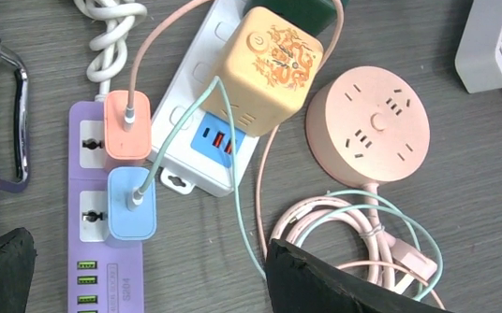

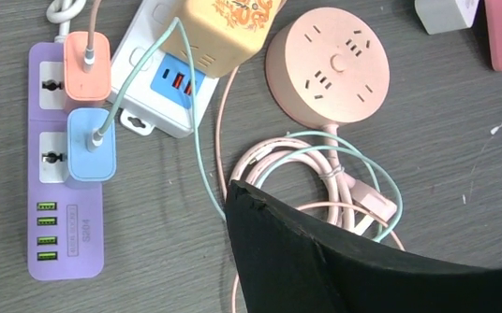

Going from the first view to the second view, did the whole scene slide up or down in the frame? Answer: up
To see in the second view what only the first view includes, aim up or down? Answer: up
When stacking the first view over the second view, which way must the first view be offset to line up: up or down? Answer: up
